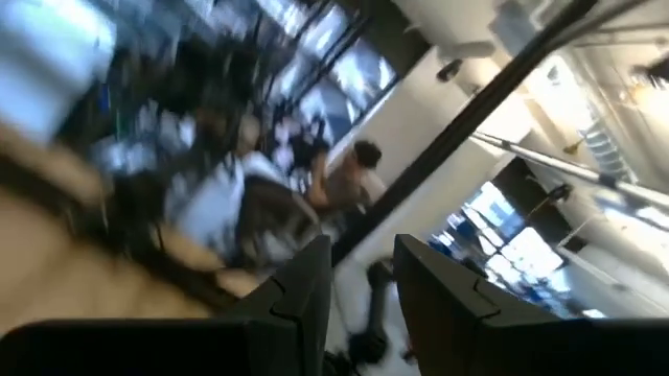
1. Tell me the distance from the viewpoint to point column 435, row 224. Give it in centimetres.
425.6 cm
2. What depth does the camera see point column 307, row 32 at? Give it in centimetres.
403.0 cm
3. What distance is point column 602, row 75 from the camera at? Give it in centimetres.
284.1 cm
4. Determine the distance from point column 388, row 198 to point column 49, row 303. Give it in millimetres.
560 mm
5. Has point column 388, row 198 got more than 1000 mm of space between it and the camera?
nope
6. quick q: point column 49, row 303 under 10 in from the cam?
nope
